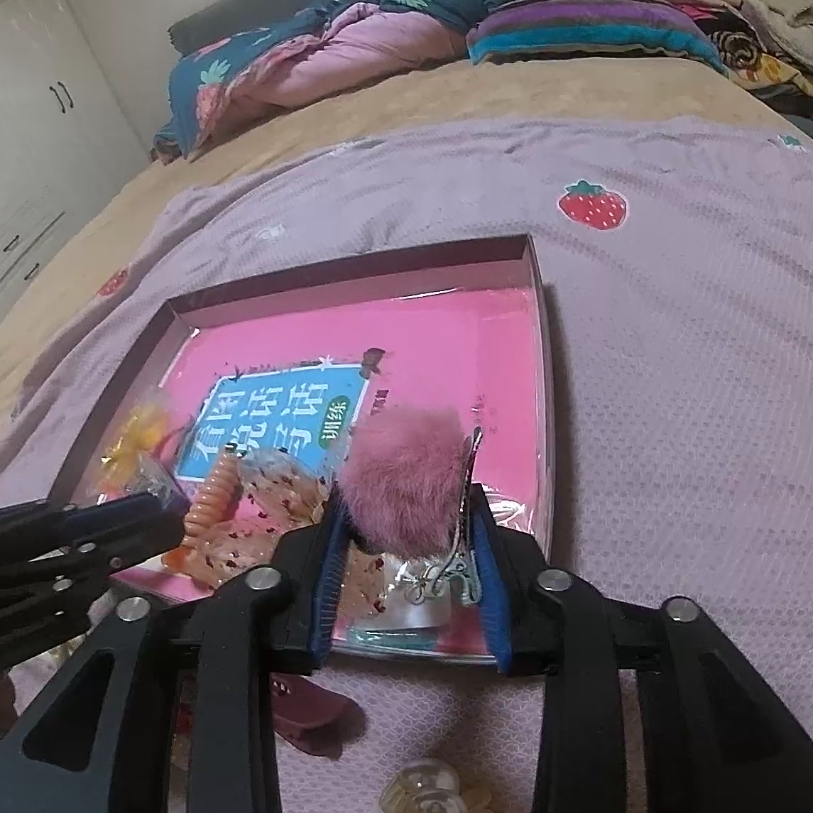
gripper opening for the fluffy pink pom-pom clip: 3.0 cm
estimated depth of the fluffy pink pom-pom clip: 10.0 cm
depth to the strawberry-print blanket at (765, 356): 17.5 cm
